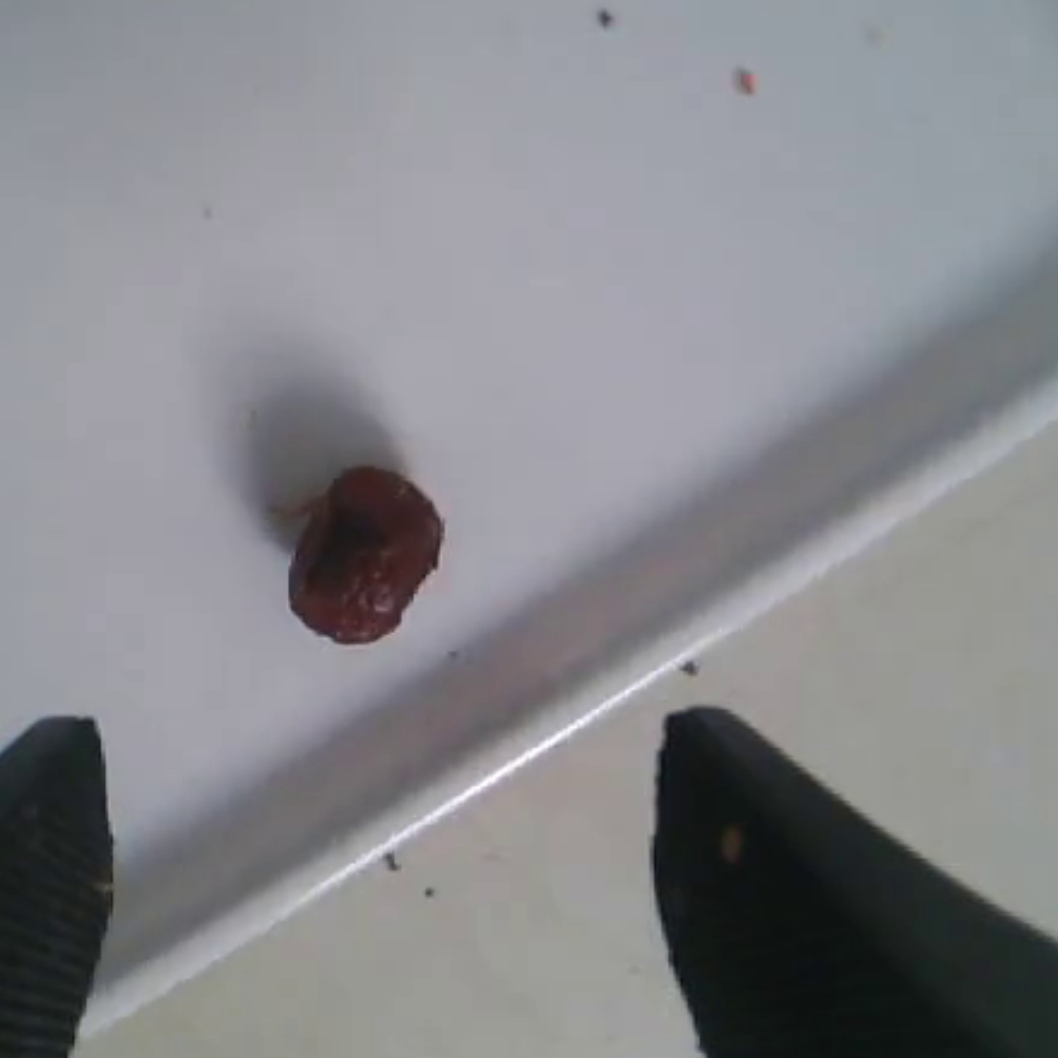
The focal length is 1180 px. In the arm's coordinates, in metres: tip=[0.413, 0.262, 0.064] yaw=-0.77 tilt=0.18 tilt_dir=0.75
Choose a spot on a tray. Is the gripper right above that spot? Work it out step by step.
Tray: at (30, 258)
Spot straight below the gripper: (370, 625)
Offset right in the image ≈ -0.055 m
Offset up in the image ≈ 0.052 m
Image right, in the arm's axes = (cos(yaw), sin(yaw)) = (cos(-0.77), sin(-0.77)) = (0.718, -0.696)
Image up, in the arm's axes = (-sin(yaw), cos(yaw)) = (0.696, 0.718)
Move = offset right × image right + offset up × image up = -0.055 × (0.718, -0.696) + 0.052 × (0.696, 0.718) = (-0.003, 0.076) m
Goal = tip + move = (0.413, 0.262) + (-0.003, 0.076) = (0.410, 0.338) m
Distance to move = √((-0.003)² + 0.076²) = 0.076 m
Lined up (within 0.02 m)? 0.076 ≥ 0.02, so no
